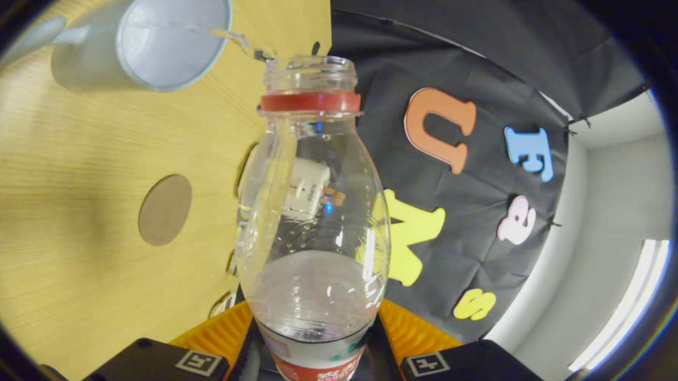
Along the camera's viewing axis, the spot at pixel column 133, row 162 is 198 millimetres out.
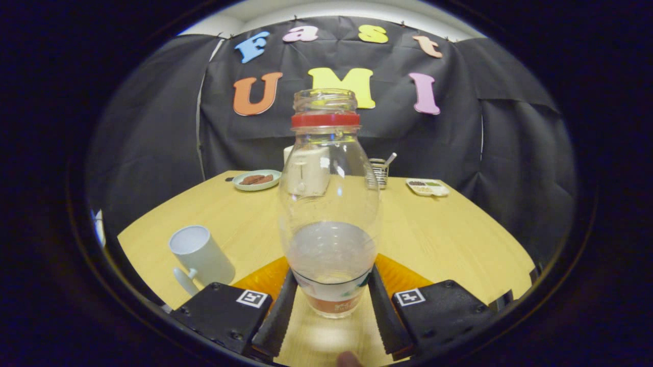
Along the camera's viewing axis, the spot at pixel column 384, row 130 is 733 millimetres out.
